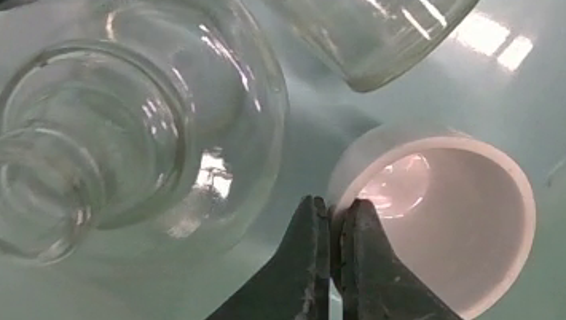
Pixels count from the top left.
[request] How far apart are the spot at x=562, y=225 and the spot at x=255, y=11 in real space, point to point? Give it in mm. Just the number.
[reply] 112
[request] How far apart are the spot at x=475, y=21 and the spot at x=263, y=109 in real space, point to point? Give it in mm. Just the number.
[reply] 63
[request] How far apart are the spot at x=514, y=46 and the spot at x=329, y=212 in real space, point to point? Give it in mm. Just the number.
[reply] 86
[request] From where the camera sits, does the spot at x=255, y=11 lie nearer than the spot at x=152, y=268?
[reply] yep
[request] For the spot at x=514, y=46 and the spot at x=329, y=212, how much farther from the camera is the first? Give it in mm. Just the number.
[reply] 51
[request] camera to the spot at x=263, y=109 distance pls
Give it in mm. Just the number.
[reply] 189
